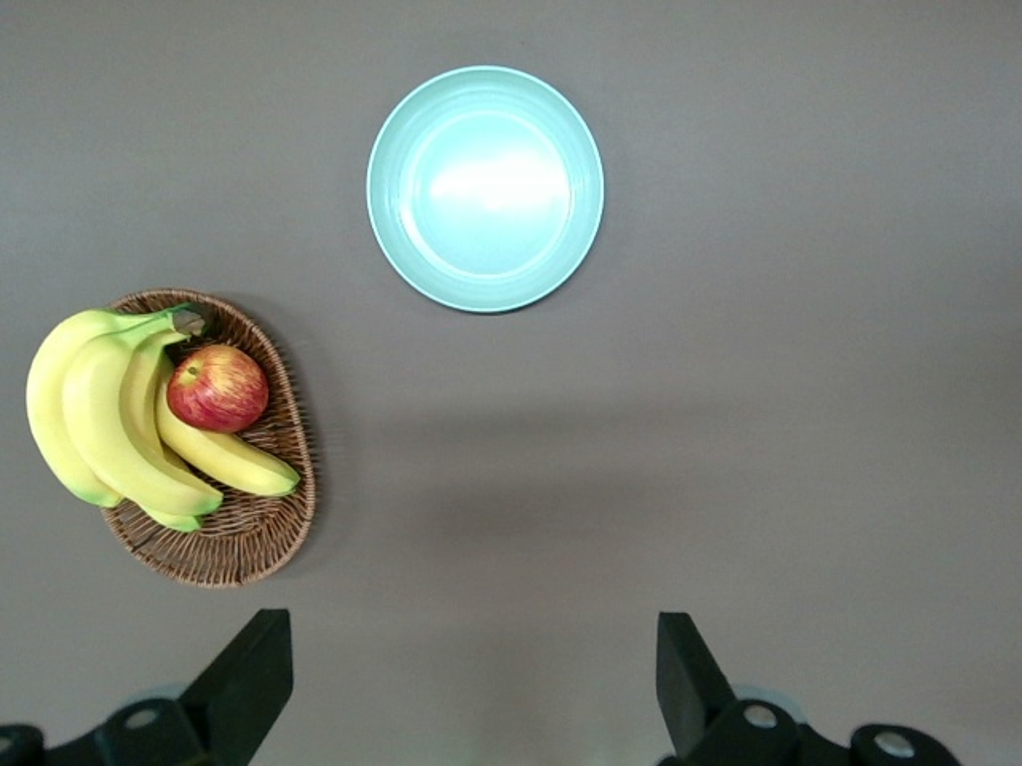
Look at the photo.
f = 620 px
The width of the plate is 19.8 centimeters.
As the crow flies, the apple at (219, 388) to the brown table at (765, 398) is 47.5 centimeters.
